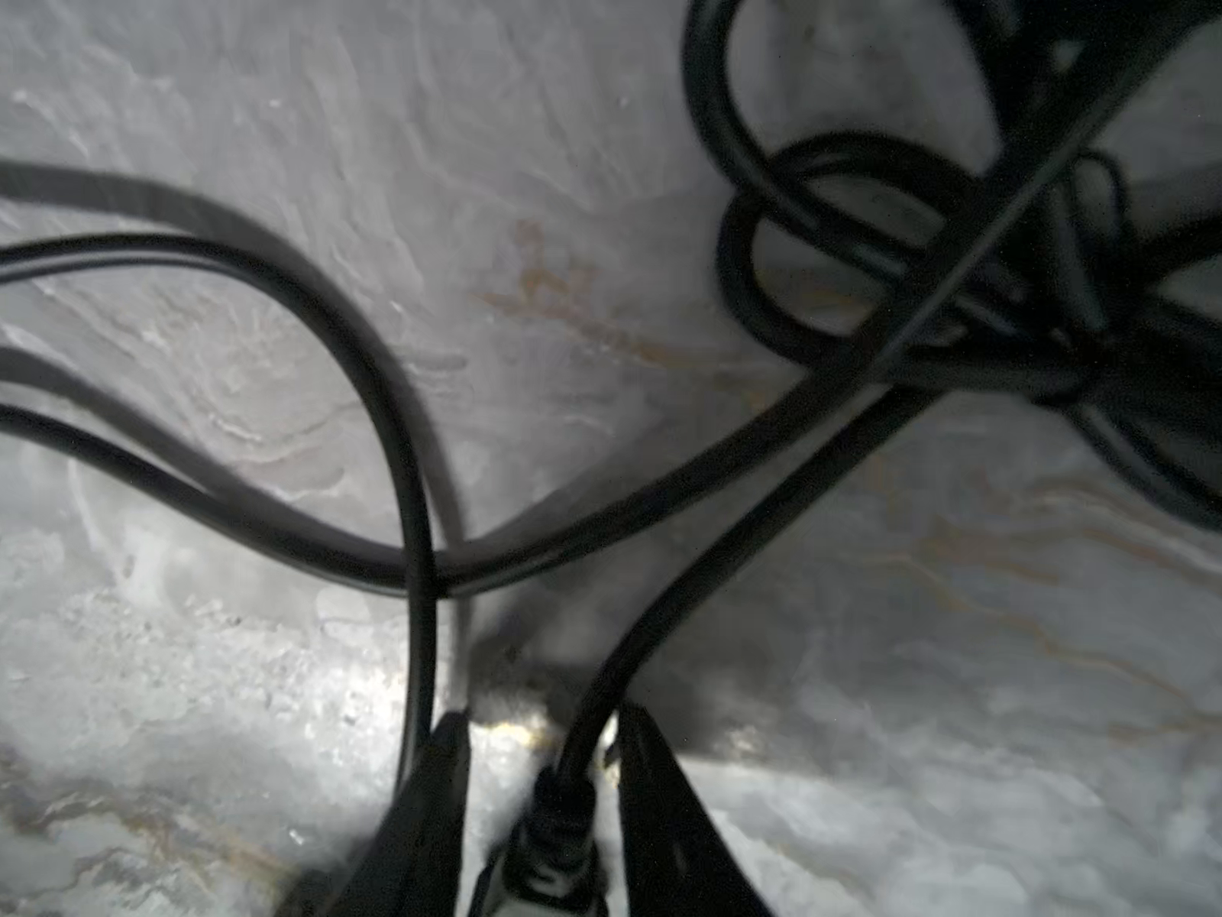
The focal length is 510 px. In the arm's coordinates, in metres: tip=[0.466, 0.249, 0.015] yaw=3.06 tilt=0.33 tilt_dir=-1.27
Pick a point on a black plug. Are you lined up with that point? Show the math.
Black plug: at (555, 826)
Where the gripper would land: (550, 742)
Gap right in the image ~ 0.002 m
Gap up in the image ~ -0.006 m
Image right, in the arm's axes = (cos(yaw), sin(yaw)) = (cos(3.06), sin(3.06)) = (-0.997, 0.082)
Image up, in the arm's axes = (-sin(yaw), cos(yaw)) = (-0.082, -0.997)
Move = gap right * image right + gap up * image up = 0.002 * (-0.997, 0.082) + (-0.006) * (-0.082, -0.997) = (-0.002, 0.006) m
New position = tip + move = (0.466, 0.249) + (-0.002, 0.006) = (0.464, 0.255) m
Distance to move = sqrt((-0.002)**2 + 0.006**2) = 0.006 m
Lined up (within 0.02 m)? 0.006 < 0.02, so yes
